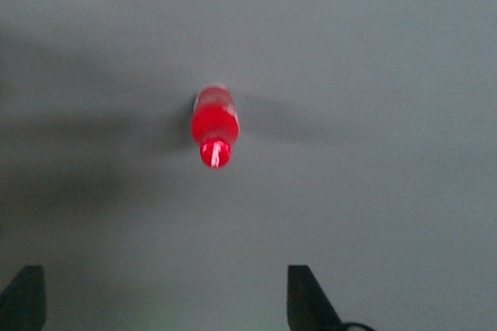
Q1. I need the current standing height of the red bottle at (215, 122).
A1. roughly 190 millimeters

